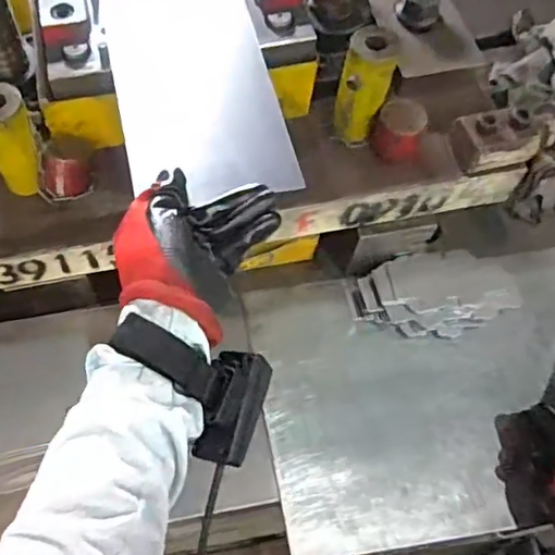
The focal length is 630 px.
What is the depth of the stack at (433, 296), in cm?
62.3
